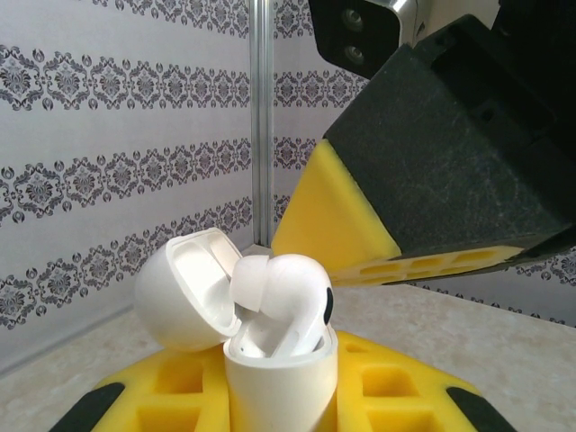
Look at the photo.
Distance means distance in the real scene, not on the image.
How far is it from the point at [77, 343] over to the point at [492, 95]? A rough figure will do. Spell it out. fifty-five centimetres
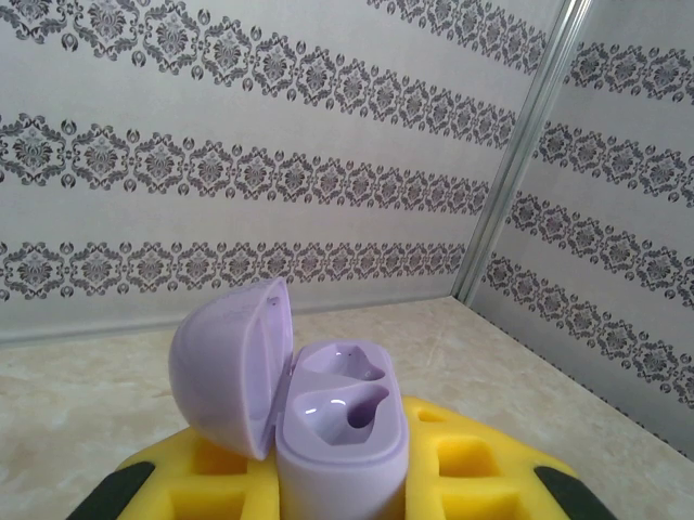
How far is it from the point at [492, 494] over to the point at [660, 482]? A rough figure will do. Spell it out. sixty-three centimetres
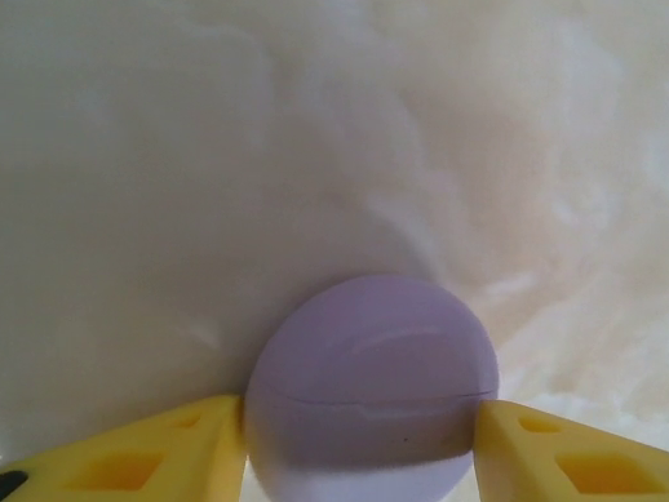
How far is it from the point at [452, 276] over to the point at [235, 226]? A rough figure will do. Spell it out. five centimetres
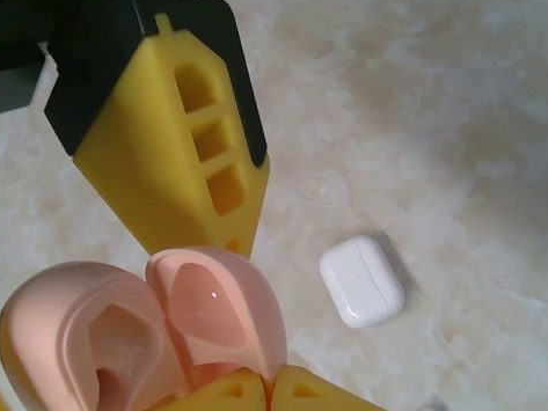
How far is it from the point at [400, 163] over to the point at [271, 7]? A rough figure will do. Spell it out. twenty-one centimetres
